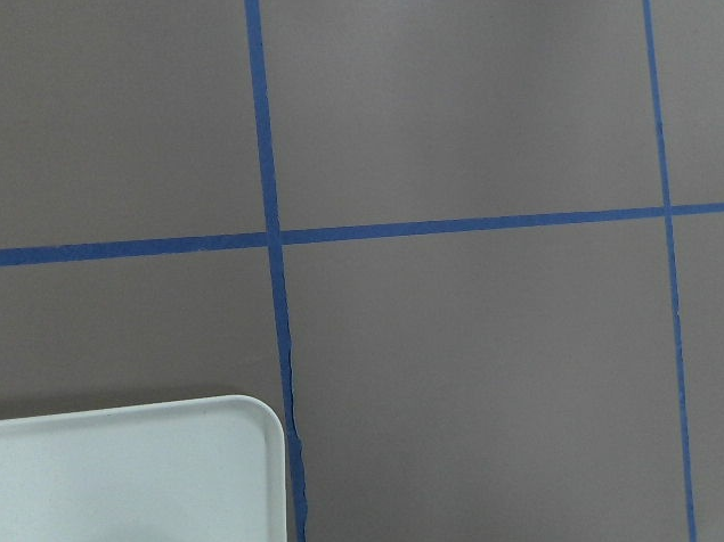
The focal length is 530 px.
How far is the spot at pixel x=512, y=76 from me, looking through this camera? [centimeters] Approximately 45.6 centimeters.
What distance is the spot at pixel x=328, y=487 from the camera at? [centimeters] Approximately 38.1 centimeters.
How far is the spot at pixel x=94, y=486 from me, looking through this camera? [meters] Approximately 0.321 meters.
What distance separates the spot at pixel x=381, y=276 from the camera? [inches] Approximately 15.8 inches.
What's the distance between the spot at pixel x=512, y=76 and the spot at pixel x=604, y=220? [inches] Approximately 6.2 inches.
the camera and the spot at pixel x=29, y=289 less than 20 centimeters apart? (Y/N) N.
